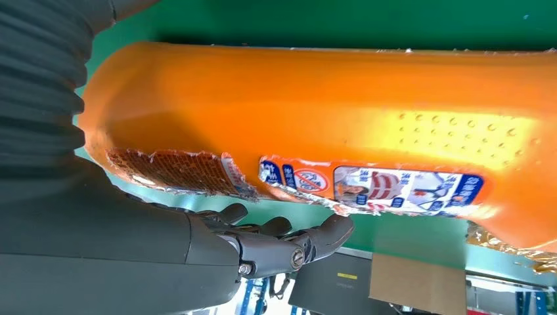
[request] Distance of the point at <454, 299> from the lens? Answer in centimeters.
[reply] 67.7
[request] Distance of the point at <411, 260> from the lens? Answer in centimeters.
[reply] 73.8
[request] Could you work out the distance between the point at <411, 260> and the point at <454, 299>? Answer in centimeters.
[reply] 12.2
